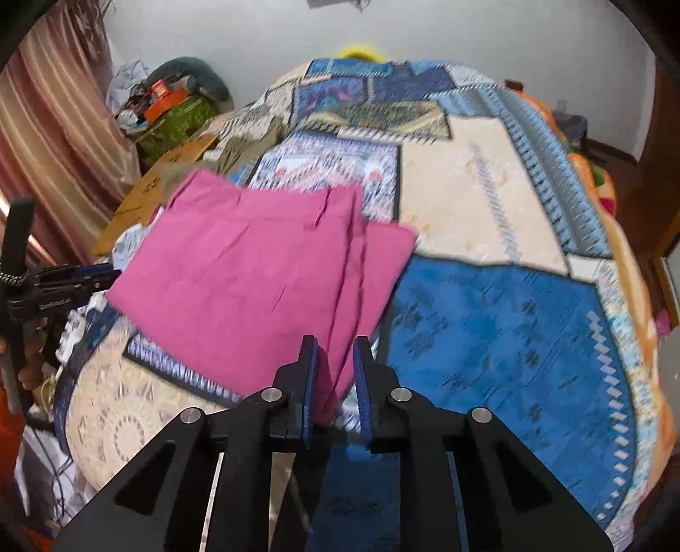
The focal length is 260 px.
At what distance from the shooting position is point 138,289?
0.154 metres

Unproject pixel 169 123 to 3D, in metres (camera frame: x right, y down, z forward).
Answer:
(-0.943, -0.915, 1.101)

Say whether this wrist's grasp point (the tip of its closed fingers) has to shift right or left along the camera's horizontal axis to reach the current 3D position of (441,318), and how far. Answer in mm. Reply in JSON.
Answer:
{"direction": "right", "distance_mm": 68}

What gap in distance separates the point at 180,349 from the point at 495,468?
0.512 feet

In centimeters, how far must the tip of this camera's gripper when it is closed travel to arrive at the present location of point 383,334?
3.4

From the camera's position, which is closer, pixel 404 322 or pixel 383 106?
pixel 404 322

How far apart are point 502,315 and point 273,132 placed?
405 millimetres

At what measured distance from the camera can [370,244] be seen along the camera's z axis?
18.0 cm

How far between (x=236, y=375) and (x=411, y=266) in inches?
5.30

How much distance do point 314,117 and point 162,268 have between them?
0.325 metres

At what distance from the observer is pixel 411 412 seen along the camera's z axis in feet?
0.219

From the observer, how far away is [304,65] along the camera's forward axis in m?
0.632

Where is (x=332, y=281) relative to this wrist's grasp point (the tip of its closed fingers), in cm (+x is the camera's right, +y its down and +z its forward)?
(-0.1, -3.6, 2.0)

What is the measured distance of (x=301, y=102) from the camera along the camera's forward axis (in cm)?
56.5

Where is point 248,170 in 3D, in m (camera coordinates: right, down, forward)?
(-0.104, -0.137, 0.294)

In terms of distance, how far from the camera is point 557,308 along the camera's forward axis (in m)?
0.146

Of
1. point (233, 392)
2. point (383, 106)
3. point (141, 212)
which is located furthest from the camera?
point (141, 212)

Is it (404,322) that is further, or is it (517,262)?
(517,262)

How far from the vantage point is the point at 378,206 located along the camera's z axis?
234 mm

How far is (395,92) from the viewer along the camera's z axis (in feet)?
1.499

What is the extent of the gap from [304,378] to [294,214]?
5.15 inches

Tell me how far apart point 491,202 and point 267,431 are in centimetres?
27.0

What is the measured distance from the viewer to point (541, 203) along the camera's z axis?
0.697ft

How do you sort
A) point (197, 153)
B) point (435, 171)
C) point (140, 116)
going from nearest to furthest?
point (435, 171) → point (197, 153) → point (140, 116)

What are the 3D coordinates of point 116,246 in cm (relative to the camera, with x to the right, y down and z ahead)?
(-50.2, -8.1, 45.3)

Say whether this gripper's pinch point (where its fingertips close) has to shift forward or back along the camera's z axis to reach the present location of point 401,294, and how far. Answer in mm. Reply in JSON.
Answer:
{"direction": "forward", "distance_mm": 36}

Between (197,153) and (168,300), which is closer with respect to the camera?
(168,300)
